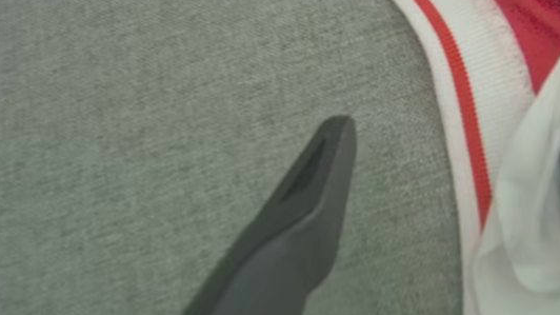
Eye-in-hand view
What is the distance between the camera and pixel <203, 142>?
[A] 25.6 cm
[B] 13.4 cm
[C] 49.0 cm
[B]
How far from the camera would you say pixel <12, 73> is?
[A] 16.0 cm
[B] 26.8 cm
[A]
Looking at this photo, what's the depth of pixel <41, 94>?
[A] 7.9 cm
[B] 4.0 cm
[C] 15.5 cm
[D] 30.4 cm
[C]
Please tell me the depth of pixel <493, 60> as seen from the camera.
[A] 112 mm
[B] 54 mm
[A]
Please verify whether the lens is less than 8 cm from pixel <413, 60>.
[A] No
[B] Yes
[A]
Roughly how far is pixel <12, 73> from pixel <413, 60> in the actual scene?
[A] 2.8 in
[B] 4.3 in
[B]
